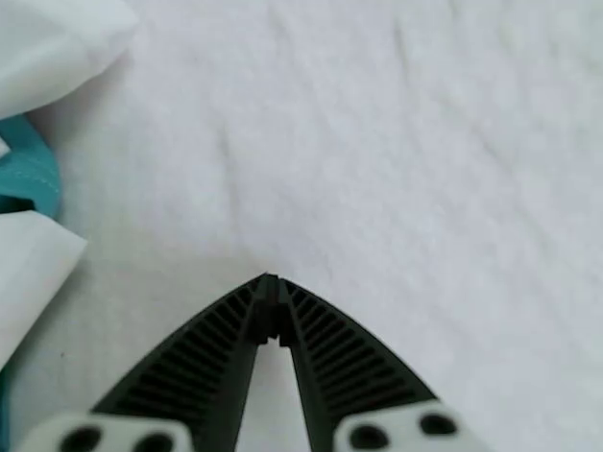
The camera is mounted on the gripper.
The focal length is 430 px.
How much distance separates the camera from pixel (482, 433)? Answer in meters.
About 0.130 meters from the camera.
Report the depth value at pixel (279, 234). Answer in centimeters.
I'd estimate 13.8 centimeters.
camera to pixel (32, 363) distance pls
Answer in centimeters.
The camera is 14.6 centimeters from pixel (32, 363).
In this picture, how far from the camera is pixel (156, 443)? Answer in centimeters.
I'd estimate 7.3 centimeters.
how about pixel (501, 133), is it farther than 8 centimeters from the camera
Yes.
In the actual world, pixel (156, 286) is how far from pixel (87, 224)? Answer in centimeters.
I get 3.1 centimeters.
